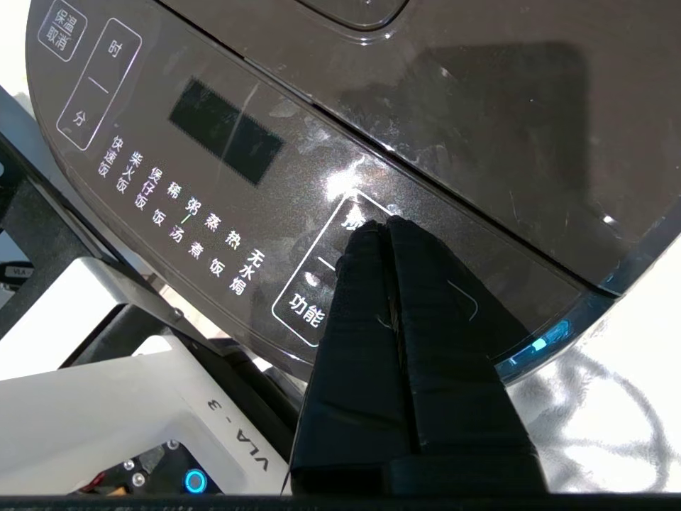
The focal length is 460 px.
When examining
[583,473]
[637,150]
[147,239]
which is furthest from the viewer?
[583,473]

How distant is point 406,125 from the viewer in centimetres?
12.8

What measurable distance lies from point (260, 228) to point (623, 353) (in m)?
0.240

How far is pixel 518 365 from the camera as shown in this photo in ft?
0.409

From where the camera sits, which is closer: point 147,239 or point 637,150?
point 637,150

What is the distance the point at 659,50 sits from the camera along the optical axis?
0.107 meters

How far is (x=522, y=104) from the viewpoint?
0.388 ft

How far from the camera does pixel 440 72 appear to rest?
4.85 inches

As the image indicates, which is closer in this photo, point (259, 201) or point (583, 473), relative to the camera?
point (259, 201)

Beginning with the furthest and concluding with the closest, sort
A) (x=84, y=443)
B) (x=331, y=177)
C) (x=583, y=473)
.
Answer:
1. (x=583, y=473)
2. (x=84, y=443)
3. (x=331, y=177)

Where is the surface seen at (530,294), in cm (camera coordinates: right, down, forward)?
(5.1, 1.0, 12.2)

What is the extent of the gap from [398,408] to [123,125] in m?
0.146

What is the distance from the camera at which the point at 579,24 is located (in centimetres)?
11.3

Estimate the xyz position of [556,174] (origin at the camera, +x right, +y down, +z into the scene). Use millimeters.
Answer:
(55, -21, 117)

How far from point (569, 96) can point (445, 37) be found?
0.118ft

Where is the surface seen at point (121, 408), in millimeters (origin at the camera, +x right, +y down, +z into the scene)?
(-116, 81, 245)

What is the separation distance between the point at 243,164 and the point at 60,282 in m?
0.277

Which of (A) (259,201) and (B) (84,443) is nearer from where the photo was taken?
(A) (259,201)

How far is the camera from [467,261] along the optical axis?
0.127 metres

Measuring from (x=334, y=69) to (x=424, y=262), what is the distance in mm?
63

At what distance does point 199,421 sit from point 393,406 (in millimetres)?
247

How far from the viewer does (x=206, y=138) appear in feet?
0.504

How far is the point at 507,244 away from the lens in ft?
0.403
